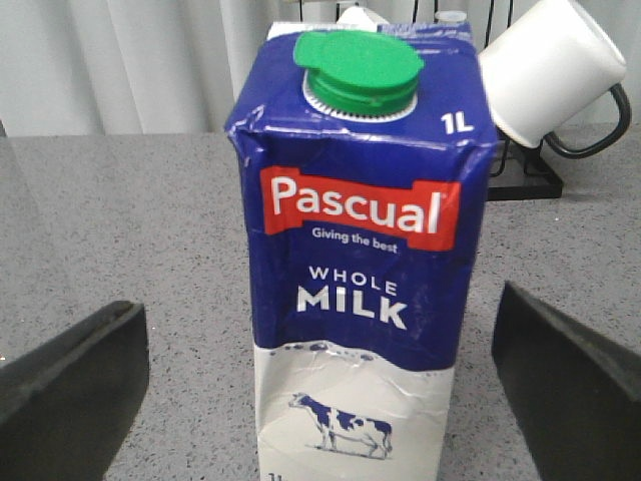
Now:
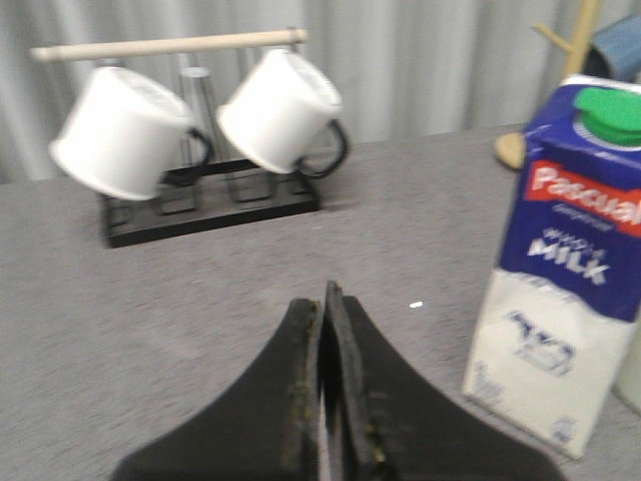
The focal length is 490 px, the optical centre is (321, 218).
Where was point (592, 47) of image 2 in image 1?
out of view
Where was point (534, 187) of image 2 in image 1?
moved
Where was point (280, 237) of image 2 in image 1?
[509, 224]
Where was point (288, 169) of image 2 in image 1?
[534, 143]
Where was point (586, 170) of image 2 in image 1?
moved
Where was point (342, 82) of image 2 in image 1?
hidden
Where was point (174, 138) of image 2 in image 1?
hidden
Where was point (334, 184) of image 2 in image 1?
[572, 169]
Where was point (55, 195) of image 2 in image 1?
hidden
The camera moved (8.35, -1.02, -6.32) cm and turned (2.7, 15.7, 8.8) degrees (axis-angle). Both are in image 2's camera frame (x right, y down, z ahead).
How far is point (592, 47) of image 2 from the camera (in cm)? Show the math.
In image 1: out of view, so can't triangulate
Depth ≈ 57.3 cm
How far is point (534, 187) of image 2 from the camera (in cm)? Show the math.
In image 1: it moved, so can't triangulate
Depth ≈ 23.5 cm
